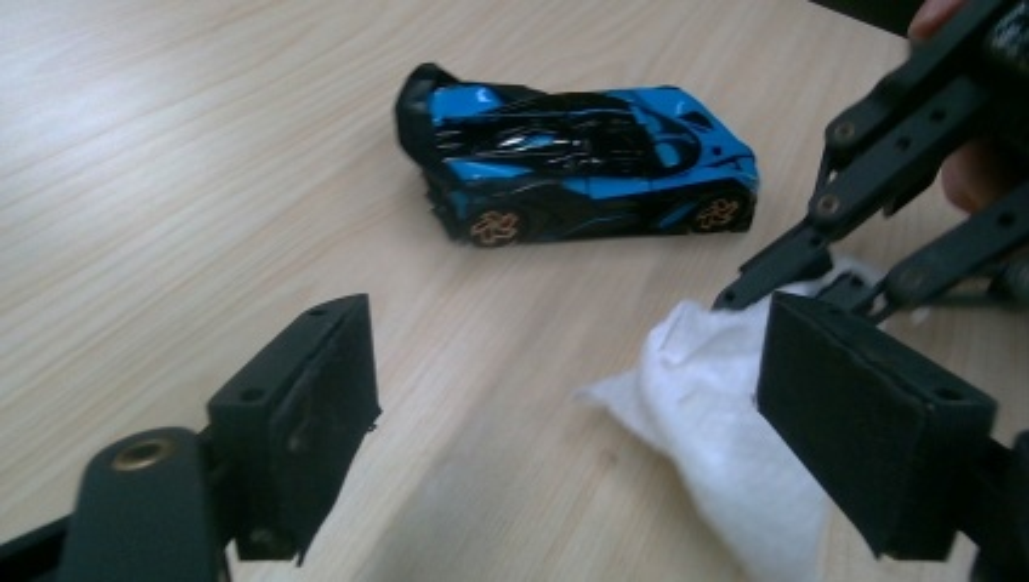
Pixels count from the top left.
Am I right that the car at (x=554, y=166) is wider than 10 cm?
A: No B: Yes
A
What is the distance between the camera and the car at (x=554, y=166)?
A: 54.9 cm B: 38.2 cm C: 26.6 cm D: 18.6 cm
D
